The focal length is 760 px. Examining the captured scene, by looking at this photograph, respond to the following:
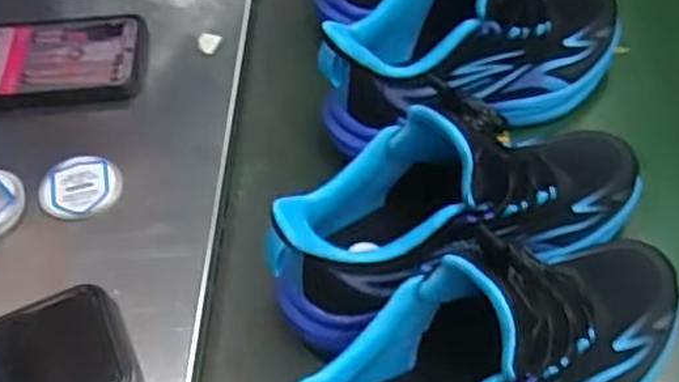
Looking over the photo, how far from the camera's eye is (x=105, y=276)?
1.534 feet

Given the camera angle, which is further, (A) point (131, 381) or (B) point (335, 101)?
(B) point (335, 101)

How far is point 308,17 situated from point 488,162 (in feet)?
0.883

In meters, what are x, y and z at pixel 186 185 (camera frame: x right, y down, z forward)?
(-0.101, -0.004, 0.516)

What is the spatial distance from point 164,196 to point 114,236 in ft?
0.136

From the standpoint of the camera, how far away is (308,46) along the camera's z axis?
1.960 feet

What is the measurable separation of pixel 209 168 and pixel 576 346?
0.278 m

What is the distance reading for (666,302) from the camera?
0.403 m

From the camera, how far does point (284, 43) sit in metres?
0.602

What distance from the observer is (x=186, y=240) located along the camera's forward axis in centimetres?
47.9

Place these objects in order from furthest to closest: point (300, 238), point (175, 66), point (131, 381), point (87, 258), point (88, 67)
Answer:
point (175, 66) → point (88, 67) → point (87, 258) → point (131, 381) → point (300, 238)

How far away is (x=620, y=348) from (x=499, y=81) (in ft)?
0.665

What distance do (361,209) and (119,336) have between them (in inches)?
6.13

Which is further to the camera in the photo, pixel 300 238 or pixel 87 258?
pixel 87 258

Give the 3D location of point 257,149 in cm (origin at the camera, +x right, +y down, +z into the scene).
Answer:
(-5.8, -2.9, 55.6)

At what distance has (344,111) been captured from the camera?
0.503 metres

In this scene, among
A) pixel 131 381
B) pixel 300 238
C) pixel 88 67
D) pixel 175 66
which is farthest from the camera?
pixel 175 66

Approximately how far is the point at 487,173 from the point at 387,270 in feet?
0.234

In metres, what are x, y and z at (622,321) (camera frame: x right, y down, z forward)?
(0.152, 0.070, 0.391)

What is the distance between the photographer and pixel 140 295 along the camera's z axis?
1.504 ft

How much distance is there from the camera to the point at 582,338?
0.367 meters

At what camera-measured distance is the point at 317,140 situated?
559 millimetres

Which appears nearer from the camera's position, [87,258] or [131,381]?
[131,381]
